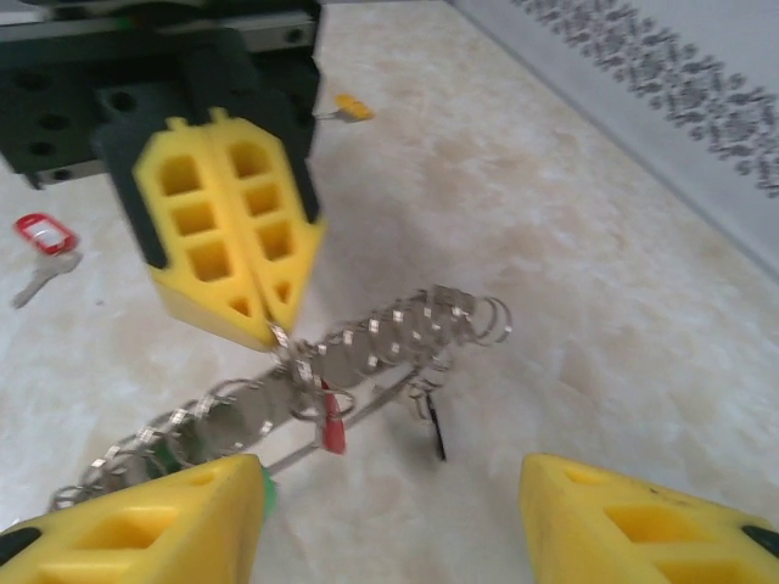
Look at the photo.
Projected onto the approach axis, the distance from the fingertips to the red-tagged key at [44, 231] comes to 0.255 m.
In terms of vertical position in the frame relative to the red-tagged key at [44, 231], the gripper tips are further down.
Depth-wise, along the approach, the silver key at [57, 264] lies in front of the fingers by 0.231 m.
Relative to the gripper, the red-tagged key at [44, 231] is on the left.
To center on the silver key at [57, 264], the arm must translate left.
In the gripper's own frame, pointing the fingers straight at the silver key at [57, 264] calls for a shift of 0.225 m to the left and 0.047 m down.
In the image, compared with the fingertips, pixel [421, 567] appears lower.
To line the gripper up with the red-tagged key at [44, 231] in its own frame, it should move 0.244 m to the left and 0.032 m down.
